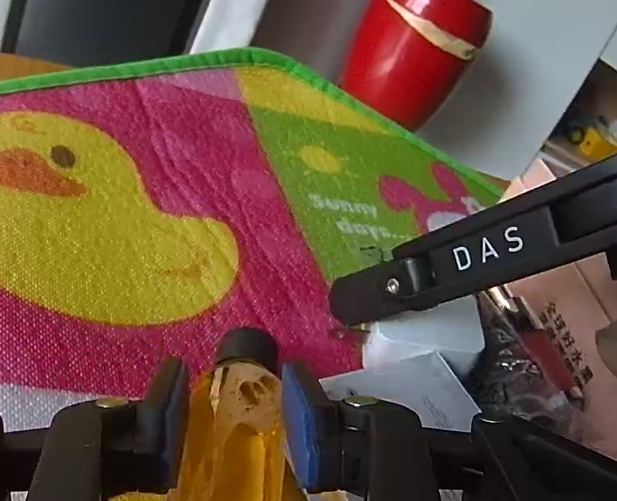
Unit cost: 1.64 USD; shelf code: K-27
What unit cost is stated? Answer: 1.64 USD
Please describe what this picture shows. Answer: The picture shows a black gripper around a bottle-like container of amber colour, in front of a brightly printed mat, with a red object behind it and assorted packaging to the right.
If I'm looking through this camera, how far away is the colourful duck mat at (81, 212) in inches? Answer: 8.9 inches
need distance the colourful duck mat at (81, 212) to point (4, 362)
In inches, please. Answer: 3.2 inches
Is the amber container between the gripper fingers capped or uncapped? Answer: It is capped.
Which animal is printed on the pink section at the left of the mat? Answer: A yellow duck with an orange bill is printed there.
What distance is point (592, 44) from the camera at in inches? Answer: 61.6 inches
